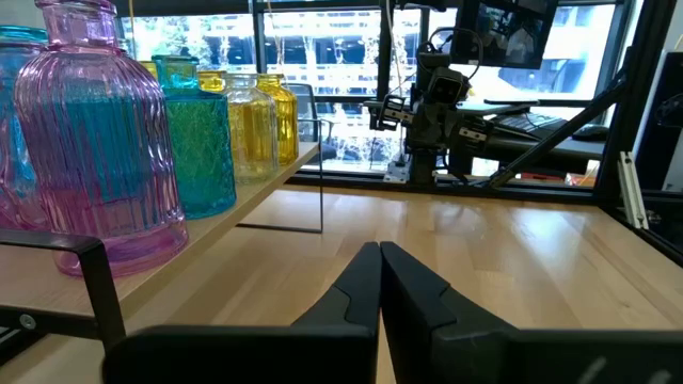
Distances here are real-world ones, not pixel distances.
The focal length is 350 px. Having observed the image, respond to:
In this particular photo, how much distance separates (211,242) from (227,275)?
0.194 meters

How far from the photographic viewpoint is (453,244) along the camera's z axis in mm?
518

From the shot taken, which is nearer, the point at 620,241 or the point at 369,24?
the point at 620,241

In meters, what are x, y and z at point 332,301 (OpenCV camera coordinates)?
(-0.002, 0.020, 0.067)

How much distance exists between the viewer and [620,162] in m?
0.642

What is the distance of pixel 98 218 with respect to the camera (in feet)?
0.669

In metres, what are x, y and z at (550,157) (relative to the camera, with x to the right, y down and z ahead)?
(0.524, -0.098, 0.874)

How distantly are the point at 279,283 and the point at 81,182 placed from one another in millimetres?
261

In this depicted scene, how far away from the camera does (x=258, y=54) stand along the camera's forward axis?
1.478 m

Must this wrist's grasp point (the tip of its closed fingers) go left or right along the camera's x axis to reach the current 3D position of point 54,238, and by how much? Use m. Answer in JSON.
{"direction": "left", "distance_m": 0.159}

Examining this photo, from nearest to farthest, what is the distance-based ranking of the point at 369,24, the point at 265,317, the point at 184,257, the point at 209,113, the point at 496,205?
the point at 184,257
the point at 209,113
the point at 265,317
the point at 496,205
the point at 369,24

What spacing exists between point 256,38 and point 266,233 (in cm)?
118.6

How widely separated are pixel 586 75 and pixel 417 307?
2147mm

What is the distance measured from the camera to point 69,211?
202 millimetres

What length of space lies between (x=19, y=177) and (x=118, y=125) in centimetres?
10.4

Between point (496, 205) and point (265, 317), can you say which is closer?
point (265, 317)

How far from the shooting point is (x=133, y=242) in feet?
0.693

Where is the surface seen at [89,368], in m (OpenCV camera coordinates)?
(-0.222, 0.150, 0.297)

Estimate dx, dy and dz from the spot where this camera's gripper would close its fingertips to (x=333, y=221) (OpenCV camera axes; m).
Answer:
(-0.029, 0.025, 0.489)

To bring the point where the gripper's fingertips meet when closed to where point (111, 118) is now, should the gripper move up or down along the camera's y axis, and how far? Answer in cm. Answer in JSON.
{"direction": "up", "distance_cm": 6.3}

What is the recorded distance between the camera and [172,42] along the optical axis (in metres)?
1.765

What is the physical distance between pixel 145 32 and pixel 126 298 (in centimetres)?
202.0

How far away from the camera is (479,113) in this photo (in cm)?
58.5

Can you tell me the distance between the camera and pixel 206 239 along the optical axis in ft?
0.834

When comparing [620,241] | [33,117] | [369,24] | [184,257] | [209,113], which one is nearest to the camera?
[33,117]

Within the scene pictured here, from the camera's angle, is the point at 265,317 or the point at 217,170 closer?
the point at 217,170

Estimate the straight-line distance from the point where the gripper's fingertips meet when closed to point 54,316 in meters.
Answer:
0.167
